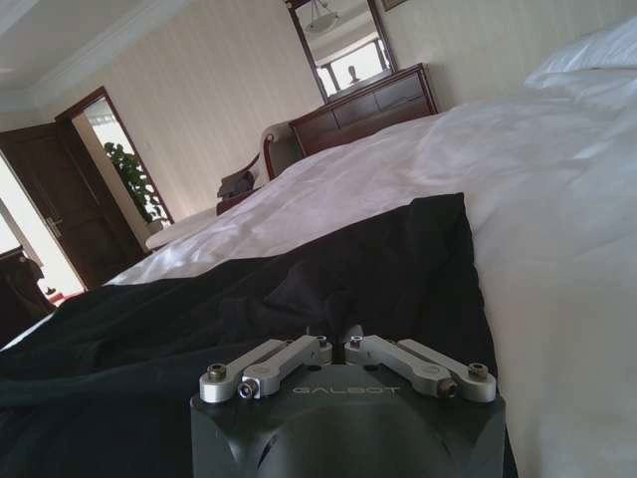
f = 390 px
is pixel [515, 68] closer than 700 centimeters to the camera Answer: Yep
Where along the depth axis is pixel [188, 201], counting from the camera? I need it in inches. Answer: 177.7 inches
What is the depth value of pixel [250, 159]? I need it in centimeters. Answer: 403.7 centimeters
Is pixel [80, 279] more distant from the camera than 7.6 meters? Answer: Nope
